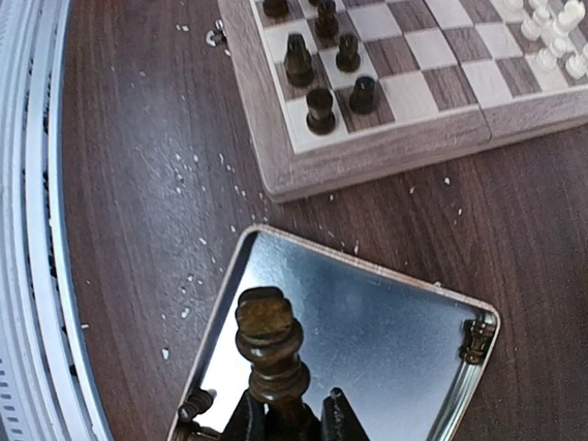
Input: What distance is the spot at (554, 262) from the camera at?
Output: The camera is 19.8 cm from the spot at (554, 262).
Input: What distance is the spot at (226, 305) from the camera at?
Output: The camera is 20.9 cm from the spot at (226, 305).
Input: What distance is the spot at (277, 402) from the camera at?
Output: The camera is 7.3 cm from the spot at (277, 402).
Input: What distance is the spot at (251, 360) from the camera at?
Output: The camera is 7.1 cm from the spot at (251, 360).
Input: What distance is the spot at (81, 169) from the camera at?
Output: The camera is 23.6 cm from the spot at (81, 169).
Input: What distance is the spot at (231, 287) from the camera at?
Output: The camera is 20.9 cm from the spot at (231, 287).
